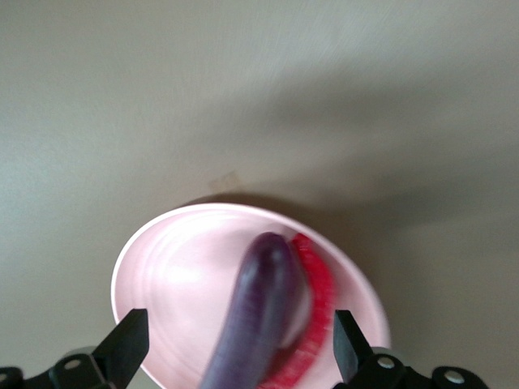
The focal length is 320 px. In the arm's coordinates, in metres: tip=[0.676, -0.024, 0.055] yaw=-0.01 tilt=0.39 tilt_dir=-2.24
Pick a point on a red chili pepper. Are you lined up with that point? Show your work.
Red chili pepper: at (296, 360)
Spot straight below the gripper: (252, 292)
Gap right in the picture ≈ 0.025 m
Gap up in the picture ≈ -0.066 m
Picture right, in the arm's axes = (cos(yaw), sin(yaw)) = (cos(-0.01), sin(-0.01)) = (1.000, -0.010)
Picture up, in the arm's axes = (-sin(yaw), cos(yaw)) = (0.010, 1.000)
Move = gap right × picture right + gap up × picture up = 0.025 × (1.000, -0.010) + (-0.066) × (0.010, 1.000) = (0.024, -0.066) m
Target = tip + move = (0.676, -0.024) + (0.024, -0.066) = (0.700, -0.090) m
Distance to move = √(0.024² + (-0.066)²) = 0.070 m
Lined up (within 0.02 m)? 0.070 ≥ 0.02, so no
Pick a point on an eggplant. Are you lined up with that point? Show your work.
Eggplant: at (271, 279)
Spot straight below the gripper: (252, 292)
Gap right in the picture ≈ 0.010 m
Gap up in the picture ≈ 0.008 m
Picture right, in the arm's axes = (cos(yaw), sin(yaw)) = (cos(-0.01), sin(-0.01)) = (1.000, -0.010)
Picture up, in the arm's axes = (-sin(yaw), cos(yaw)) = (0.010, 1.000)
Move = gap right × picture right + gap up × picture up = 0.010 × (1.000, -0.010) + 0.008 × (0.010, 1.000) = (0.010, 0.008) m
Target = tip + move = (0.676, -0.024) + (0.010, 0.008) = (0.686, -0.016) m
Distance to move = √(0.010² + 0.008²) = 0.013 m
Lined up (within 0.02 m)? 0.013 < 0.02, so yes
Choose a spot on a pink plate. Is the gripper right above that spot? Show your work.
Pink plate: at (175, 271)
Spot straight below the gripper: (252, 292)
Gap right in the picture ≈ -0.071 m
Gap up in the picture ≈ -0.020 m (measured parallel to the ground, though from here the point appears above the landing spot)
Picture right, in the arm's axes = (cos(yaw), sin(yaw)) = (cos(-0.01), sin(-0.01)) = (1.000, -0.010)
Picture up, in the arm's axes = (-sin(yaw), cos(yaw)) = (0.010, 1.000)
Move = gap right × picture right + gap up × picture up = -0.071 × (1.000, -0.010) + (-0.020) × (0.010, 1.000) = (-0.071, -0.019) m
Target = tip + move = (0.676, -0.024) + (-0.071, -0.019) = (0.605, -0.043) m
Distance to move = √((-0.071)² + (-0.019)²) = 0.073 m
Lined up (within 0.02 m)? 0.073 ≥ 0.02, so no
